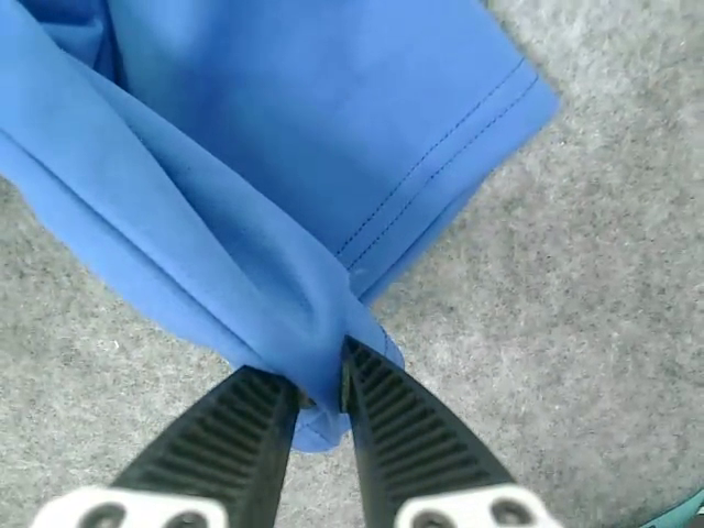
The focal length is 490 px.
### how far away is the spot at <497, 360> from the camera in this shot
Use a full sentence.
In camera coordinates, the spot at <497, 360> has a depth of 206 millimeters.

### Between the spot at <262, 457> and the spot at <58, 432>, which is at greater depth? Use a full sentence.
Checking the spot at <262, 457> against the spot at <58, 432>, the farther from the camera turns out to be the spot at <58, 432>.

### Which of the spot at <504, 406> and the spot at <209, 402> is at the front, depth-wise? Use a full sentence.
From the camera's viewpoint, the closer of the spot at <504, 406> and the spot at <209, 402> is the spot at <209, 402>.

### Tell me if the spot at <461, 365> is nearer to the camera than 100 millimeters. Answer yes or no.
No

